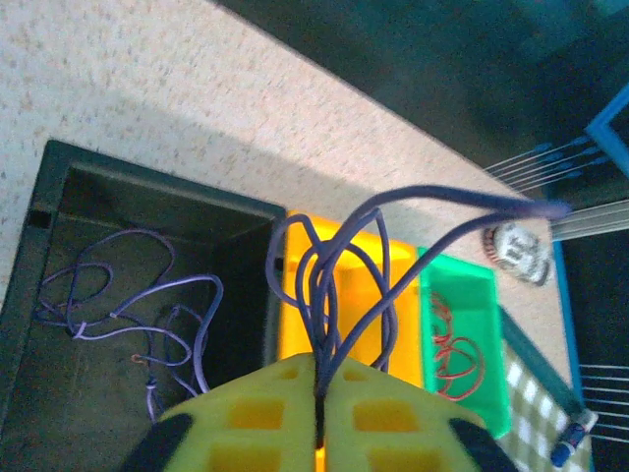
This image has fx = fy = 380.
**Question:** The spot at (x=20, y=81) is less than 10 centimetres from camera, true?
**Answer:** Nope.

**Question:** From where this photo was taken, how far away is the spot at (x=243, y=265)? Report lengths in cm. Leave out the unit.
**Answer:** 23.2

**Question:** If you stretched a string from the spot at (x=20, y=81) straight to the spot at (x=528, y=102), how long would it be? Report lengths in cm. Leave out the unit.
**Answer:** 46.5

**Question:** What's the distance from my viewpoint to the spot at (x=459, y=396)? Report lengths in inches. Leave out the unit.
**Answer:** 12.7

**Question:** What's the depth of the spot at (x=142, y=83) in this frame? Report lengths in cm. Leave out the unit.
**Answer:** 26.7

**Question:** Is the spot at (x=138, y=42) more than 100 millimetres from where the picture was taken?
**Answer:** Yep.

